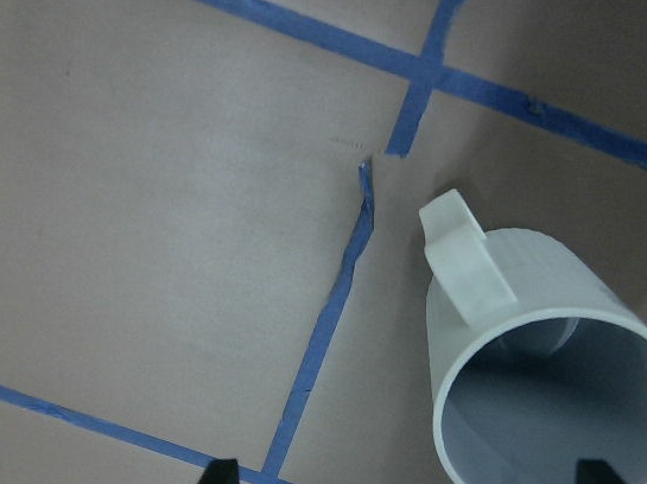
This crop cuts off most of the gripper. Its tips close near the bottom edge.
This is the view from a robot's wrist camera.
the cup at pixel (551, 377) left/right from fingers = right: 7.8 centimeters
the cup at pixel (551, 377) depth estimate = 26.3 centimeters
